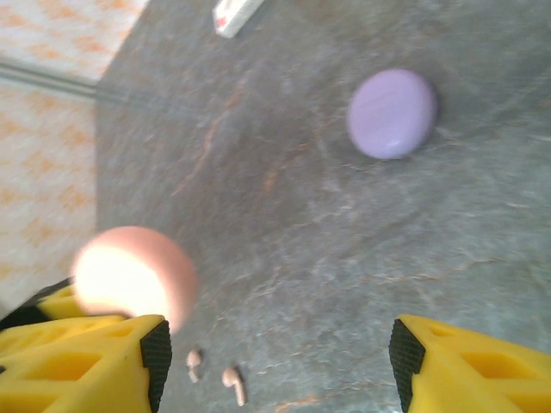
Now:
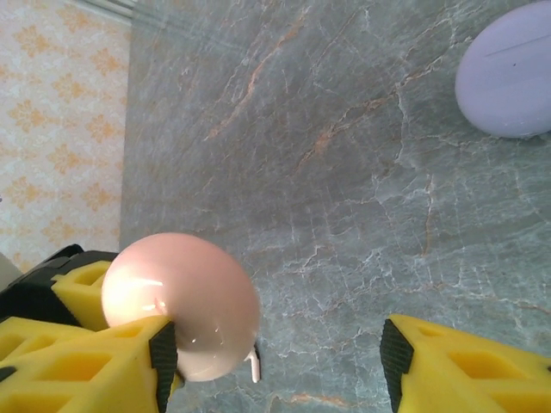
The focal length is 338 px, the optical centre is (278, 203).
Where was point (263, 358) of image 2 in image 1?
[246, 380]
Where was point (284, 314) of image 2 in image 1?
[258, 334]
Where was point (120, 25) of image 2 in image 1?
[85, 103]
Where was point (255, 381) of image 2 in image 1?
[241, 405]
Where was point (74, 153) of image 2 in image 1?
[47, 225]
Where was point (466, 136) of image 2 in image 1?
[366, 162]
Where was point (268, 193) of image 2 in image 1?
[232, 231]
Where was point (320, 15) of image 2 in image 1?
[254, 84]
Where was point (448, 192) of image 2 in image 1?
[362, 205]
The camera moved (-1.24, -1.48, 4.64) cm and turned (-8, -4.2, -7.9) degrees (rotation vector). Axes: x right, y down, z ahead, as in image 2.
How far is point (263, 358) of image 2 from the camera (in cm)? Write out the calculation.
Match in image 1: (246, 380)
Lens distortion: small
With the camera's turn undone = (246, 380) rotated by (8, 4.2, 7.9) degrees = (253, 319)
Disparity in y = 319 − 358 = -39 px
Pixels from centre = 319 − 203 = 116 px
Depth = (focal length × move down − pixels from centre × move ahead) ÷ disparity = (338 × (-1.48) − 116 × 4.64) ÷ (-39) = (-500.24 − 538.24) ÷ (-39) = -1038.48 ÷ (-39) = 26.6 cm
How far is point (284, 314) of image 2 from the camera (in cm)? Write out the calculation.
Match in image 1: (258, 334)
Lens distortion: small
With the camera's turn undone = (258, 334) rotated by (8, 4.2, 7.9) degrees = (269, 280)
Disparity in y = 280 − 314 = -34 px
Pixels from centre = 280 − 203 = 77 px
Depth = (focal length × move down − pixels from centre × move ahead) ÷ disparity = (338 × (-1.48) − 77 × 4.64) ÷ (-34) = (-500.24 − 357.28) ÷ (-34) = -857.52 ÷ (-34) = 25.2 cm
